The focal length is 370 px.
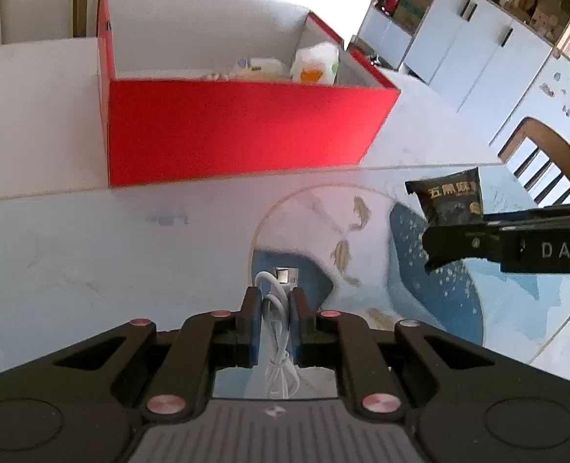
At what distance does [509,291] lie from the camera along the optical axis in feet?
1.242

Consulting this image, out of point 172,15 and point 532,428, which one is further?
point 172,15

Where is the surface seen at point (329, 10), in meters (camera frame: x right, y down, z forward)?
(0.174, -0.833, 1.205)

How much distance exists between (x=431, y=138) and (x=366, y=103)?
259 millimetres

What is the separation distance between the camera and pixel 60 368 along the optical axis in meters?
0.064

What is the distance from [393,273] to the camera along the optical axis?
0.338 meters

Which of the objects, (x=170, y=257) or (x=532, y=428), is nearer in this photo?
(x=532, y=428)

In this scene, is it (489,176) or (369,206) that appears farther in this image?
(489,176)

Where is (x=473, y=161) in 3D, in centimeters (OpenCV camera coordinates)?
(31.9, -11.4, 55.4)

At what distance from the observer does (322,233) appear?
339mm

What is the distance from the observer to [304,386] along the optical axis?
242 mm

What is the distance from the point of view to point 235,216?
0.319 metres

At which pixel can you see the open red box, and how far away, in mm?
(239, 127), 298 mm

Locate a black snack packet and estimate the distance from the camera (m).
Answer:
[450,201], 0.213 m

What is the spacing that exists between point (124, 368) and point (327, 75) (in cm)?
32.0

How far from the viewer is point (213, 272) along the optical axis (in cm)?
27.8

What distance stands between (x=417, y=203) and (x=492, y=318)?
0.163 meters

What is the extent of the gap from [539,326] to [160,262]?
425 mm

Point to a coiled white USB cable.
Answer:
(276,340)

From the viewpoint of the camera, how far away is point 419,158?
0.492m
